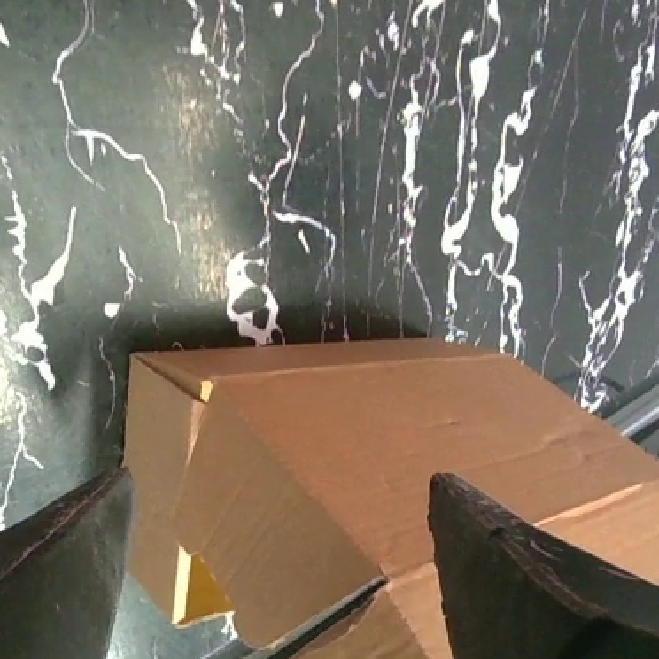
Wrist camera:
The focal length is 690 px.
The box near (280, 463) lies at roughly 20.5 cm from the camera.
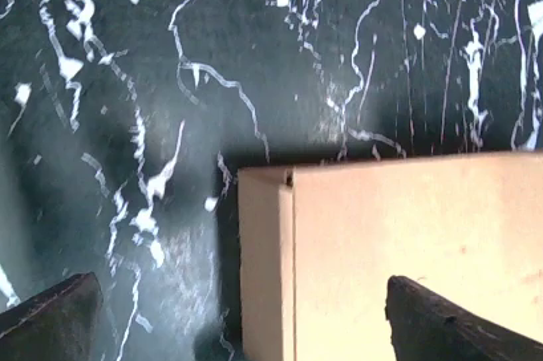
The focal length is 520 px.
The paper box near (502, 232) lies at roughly 23.6 cm from the camera.
